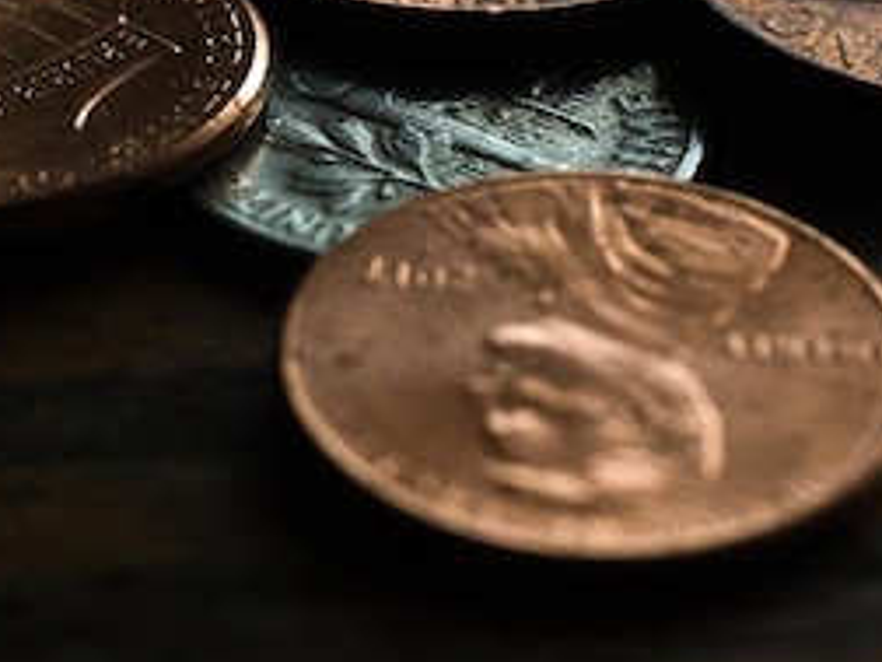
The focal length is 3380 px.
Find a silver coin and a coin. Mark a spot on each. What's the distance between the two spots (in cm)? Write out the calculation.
Silver coin: at (432, 141), depth ~ 11.0 cm
Coin: at (603, 369), depth ~ 9.7 cm
Difference in the image plane ~ 0.8 cm
Depth difference = 11.0 - 9.7 = 1.3 cm
Total distance = sqrt(difference in the image plane**2 + depth difference**2) = sqrt(0.8**2 + 1.3**2) = 1.5 cm
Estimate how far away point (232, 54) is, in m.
0.11
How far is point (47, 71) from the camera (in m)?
0.11
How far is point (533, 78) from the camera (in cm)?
11.4
